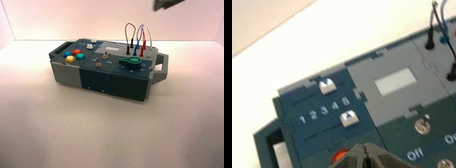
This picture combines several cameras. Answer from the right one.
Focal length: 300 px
Input: Which of the point at 454,48 and the point at 360,164 is the camera farther from?
Output: The point at 454,48.
Input: Find the distance between the point at 246,33 and the camera. A rough figure will do.
Output: Approximately 55 cm.
Input: i need the depth for the point at 306,54
A rough figure will do.
Output: Approximately 54 cm.
Input: How much distance separates the camera from the point at 423,162? A rough figure will do.
Output: Approximately 33 cm.
Input: depth of the point at 455,122
A rough figure will do.
Output: Approximately 35 cm.
Input: Between the point at 455,122 and the point at 306,54, what's the distance? A rough figure will do.
Output: Approximately 29 cm.
Input: depth from camera for the point at 374,121
A rough figure will do.
Output: Approximately 37 cm.
Input: What's the 3D distance the point at 360,164 to the point at 246,33? A rough figure will do.
Output: Approximately 49 cm.
